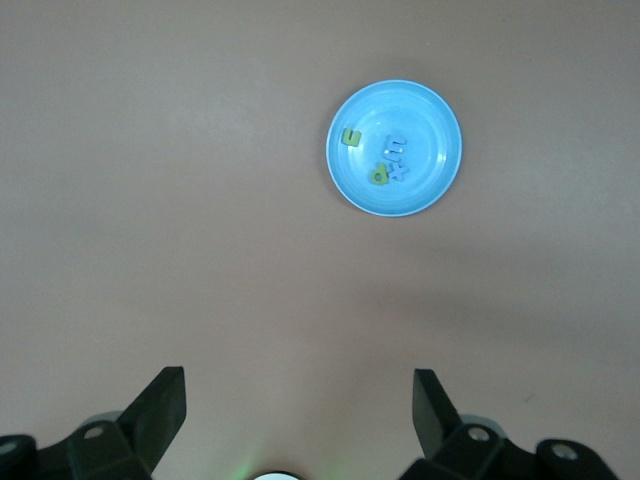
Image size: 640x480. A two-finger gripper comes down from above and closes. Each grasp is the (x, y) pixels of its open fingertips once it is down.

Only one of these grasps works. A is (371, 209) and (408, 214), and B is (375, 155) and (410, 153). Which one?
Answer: B

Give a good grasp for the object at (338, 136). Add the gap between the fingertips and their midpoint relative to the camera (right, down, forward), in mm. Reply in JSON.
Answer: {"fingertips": [[375, 151], [411, 152]], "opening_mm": 55, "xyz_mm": [108, -143, 600]}

